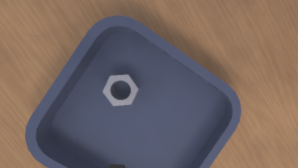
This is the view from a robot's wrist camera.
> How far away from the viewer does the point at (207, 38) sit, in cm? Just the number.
19.6
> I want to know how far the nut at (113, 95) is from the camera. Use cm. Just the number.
19.3
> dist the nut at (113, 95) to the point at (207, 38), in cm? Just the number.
10.0
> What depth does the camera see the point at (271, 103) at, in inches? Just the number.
7.6
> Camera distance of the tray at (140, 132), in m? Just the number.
0.204
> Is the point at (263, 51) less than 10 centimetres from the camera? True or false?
False
